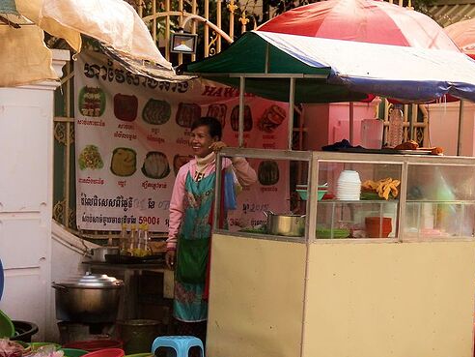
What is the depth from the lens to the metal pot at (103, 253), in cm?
1323.0
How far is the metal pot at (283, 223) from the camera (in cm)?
1144.3
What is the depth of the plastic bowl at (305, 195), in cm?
1136.8
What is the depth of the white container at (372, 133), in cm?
1336.9
